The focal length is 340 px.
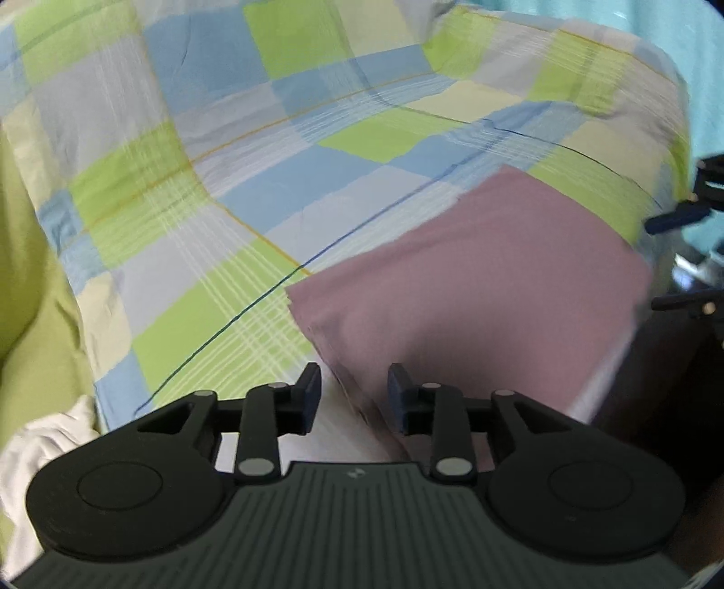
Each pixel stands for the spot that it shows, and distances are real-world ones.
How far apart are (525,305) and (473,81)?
1.905 ft

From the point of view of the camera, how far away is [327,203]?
34.3 centimetres

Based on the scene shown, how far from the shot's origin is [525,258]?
226 millimetres

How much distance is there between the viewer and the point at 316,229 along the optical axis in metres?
0.316

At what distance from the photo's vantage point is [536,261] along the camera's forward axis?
0.730 ft

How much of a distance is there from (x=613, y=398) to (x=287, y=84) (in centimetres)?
56.2

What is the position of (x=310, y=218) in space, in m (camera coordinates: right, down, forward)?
(-0.047, -0.072, 0.331)

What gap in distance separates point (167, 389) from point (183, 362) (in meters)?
0.026

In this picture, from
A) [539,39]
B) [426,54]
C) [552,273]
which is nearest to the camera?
[552,273]

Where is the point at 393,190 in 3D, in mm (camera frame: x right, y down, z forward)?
(37, -102, 335)

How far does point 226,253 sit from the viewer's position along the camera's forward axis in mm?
323

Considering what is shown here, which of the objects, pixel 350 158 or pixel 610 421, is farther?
pixel 350 158

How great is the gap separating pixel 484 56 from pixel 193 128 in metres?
0.560

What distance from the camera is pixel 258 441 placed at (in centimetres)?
6.9

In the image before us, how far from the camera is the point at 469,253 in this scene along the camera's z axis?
23.9cm

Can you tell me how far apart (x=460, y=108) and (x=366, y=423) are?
0.510m

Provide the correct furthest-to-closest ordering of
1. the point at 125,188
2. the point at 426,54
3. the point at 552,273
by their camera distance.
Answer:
the point at 426,54 > the point at 125,188 > the point at 552,273

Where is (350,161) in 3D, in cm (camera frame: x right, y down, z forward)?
(-0.9, -16.2, 40.4)

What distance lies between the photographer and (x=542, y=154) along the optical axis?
1.124ft

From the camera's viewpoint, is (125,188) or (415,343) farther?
(125,188)

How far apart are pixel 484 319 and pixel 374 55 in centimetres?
55.8

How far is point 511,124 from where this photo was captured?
1.350 feet
